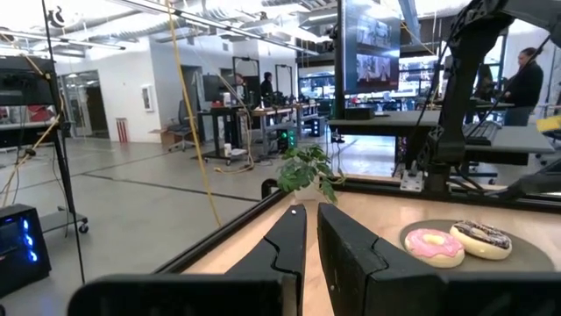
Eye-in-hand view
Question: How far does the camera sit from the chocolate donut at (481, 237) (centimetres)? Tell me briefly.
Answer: The range from the camera to the chocolate donut at (481, 237) is 42.5 centimetres.

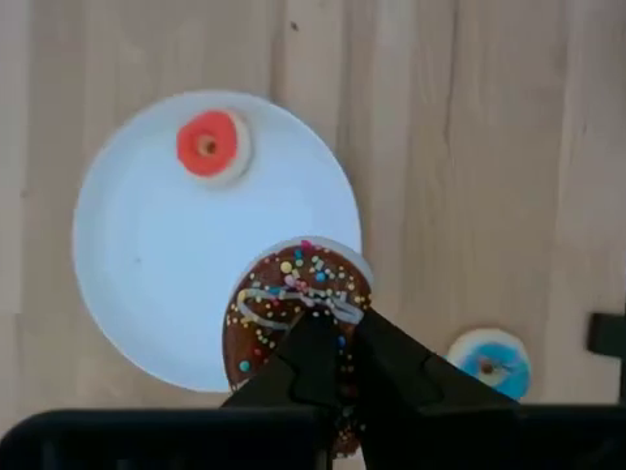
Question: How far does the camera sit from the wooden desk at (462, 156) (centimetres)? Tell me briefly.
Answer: The range from the camera to the wooden desk at (462, 156) is 28.4 centimetres.

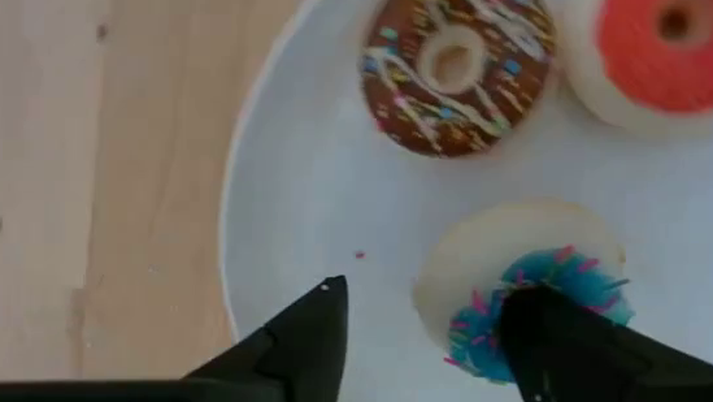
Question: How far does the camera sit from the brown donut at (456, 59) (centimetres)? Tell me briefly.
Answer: The range from the camera to the brown donut at (456, 59) is 9.9 centimetres.

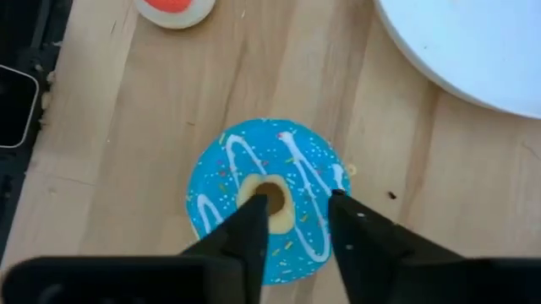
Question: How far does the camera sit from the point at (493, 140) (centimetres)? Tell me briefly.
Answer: The range from the camera to the point at (493, 140) is 15.0 centimetres.

